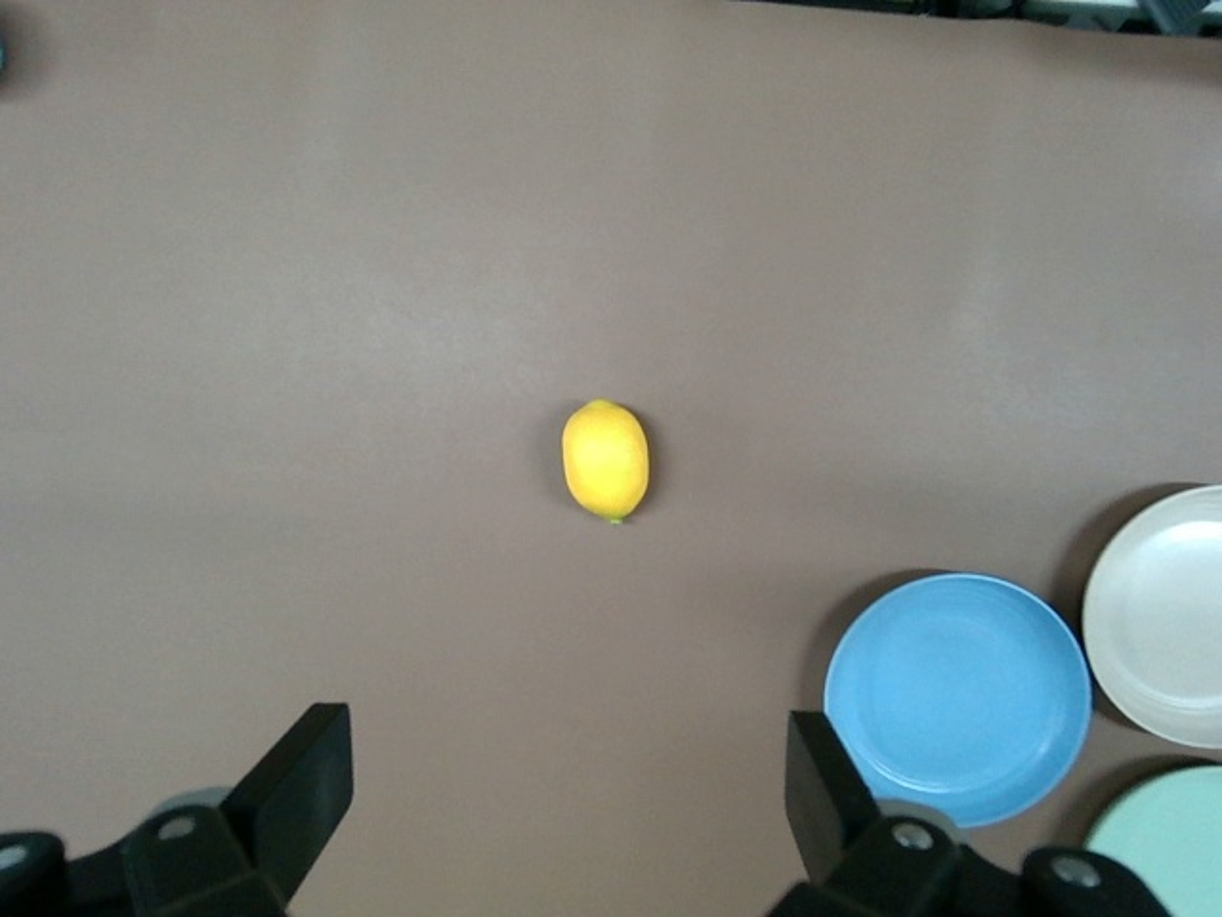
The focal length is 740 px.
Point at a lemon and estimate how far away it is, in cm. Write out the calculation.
Pixel: (604, 444)
Edge pixels: (600, 399), (611, 523)
Apparent span = √((611 − 600)² + (523 − 399)²) = 124 px
Real span ≈ 9.2 cm
Depth = focal length × real span ÷ apparent span = 740 × 9.2 ÷ 124 = 54.9 cm
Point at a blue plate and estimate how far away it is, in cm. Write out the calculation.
Pixel: (957, 702)
Edge pixels: (900, 586), (1025, 807)
Apparent span = √((1025 − 900)² + (807 − 586)²) = 254 px
Real span ≈ 19.0 cm
Depth = focal length × real span ÷ apparent span = 740 × 19.0 ÷ 254 = 55.4 cm
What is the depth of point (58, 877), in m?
0.10
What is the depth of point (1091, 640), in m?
0.54
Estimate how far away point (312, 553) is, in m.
0.60
